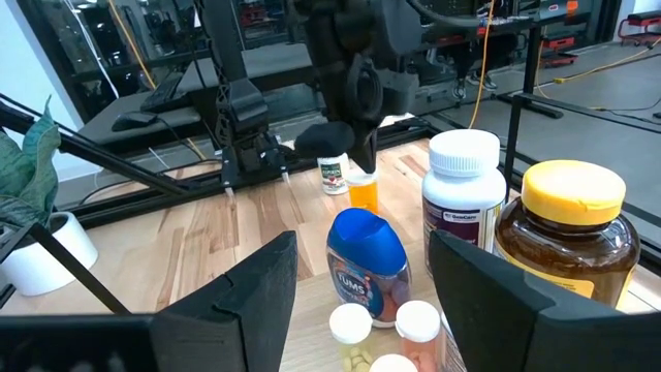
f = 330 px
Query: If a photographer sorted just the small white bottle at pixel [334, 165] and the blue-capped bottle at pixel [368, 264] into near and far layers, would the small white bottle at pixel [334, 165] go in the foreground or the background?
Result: The background
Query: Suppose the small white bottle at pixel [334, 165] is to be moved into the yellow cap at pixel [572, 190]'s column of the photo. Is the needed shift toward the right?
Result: Yes
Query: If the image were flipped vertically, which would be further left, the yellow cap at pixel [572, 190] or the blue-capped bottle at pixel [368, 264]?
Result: The blue-capped bottle
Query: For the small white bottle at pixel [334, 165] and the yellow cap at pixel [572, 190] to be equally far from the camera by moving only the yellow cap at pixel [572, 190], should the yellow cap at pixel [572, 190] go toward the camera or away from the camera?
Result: Away from the camera
